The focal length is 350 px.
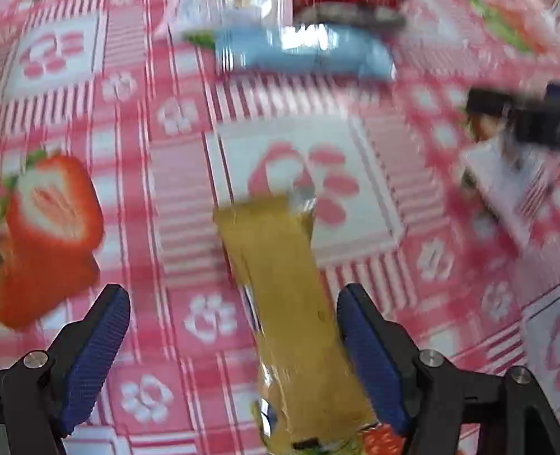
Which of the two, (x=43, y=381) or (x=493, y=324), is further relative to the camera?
(x=493, y=324)

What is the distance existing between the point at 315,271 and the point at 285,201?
2.9cm

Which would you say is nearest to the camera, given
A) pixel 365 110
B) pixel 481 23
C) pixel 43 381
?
pixel 43 381

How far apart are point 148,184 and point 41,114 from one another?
0.264 ft

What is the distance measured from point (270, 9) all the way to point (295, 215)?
11.7 centimetres

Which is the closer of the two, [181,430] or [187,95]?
[181,430]

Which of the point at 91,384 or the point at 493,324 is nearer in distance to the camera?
the point at 91,384

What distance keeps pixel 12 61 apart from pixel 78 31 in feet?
0.166

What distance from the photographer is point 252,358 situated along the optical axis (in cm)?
12.0

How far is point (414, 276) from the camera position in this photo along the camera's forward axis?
0.137m

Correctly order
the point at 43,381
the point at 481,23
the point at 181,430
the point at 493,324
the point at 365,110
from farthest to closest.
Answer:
the point at 481,23 → the point at 365,110 → the point at 493,324 → the point at 181,430 → the point at 43,381

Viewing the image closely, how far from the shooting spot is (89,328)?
0.081 metres

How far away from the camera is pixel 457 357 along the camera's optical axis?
0.127 meters

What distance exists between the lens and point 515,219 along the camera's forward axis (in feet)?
0.457

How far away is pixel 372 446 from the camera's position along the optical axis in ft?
0.361

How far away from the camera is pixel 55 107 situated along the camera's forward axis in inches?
5.68

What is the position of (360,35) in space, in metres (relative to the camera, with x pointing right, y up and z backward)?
(0.049, 0.105, -0.168)

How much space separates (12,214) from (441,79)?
0.244 metres

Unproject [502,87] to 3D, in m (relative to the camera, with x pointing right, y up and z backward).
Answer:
(0.159, 0.092, -0.189)

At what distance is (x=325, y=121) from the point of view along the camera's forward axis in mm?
158

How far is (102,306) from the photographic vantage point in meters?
0.091

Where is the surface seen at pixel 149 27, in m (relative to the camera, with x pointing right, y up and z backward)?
(-0.075, 0.119, -0.170)

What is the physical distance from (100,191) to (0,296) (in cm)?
6.8
